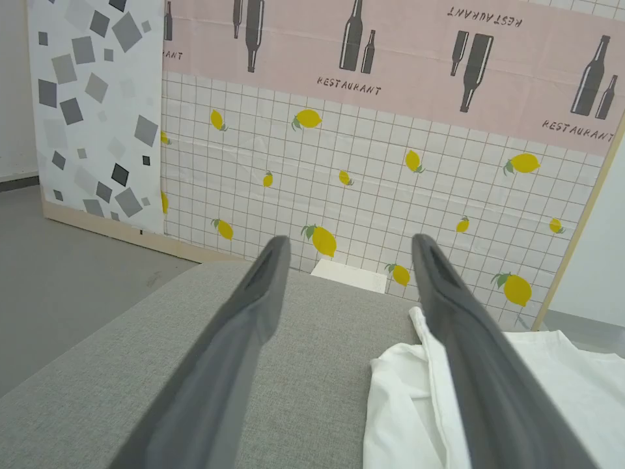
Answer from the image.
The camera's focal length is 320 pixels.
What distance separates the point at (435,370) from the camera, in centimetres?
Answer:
approx. 32.6 cm
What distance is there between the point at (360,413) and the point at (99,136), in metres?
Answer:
approx. 1.251 m
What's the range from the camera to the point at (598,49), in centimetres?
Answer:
approx. 66.6 cm
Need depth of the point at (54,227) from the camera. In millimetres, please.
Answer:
approx. 1329 mm
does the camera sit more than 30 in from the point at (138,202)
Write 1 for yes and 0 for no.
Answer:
1
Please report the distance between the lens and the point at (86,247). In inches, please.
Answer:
approx. 48.3 in
